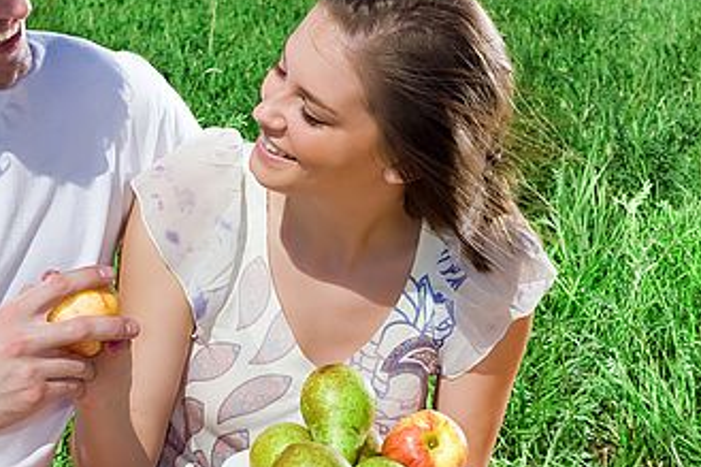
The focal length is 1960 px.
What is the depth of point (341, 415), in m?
2.871
